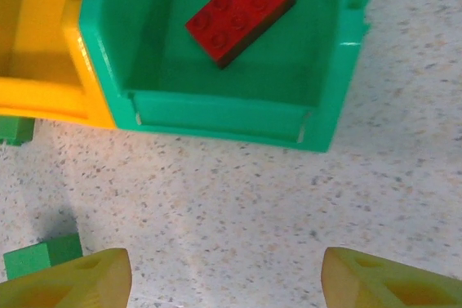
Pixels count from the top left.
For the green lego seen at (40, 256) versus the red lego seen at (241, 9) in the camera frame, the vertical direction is down.
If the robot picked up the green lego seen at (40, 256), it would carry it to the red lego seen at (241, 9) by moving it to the right in the frame.
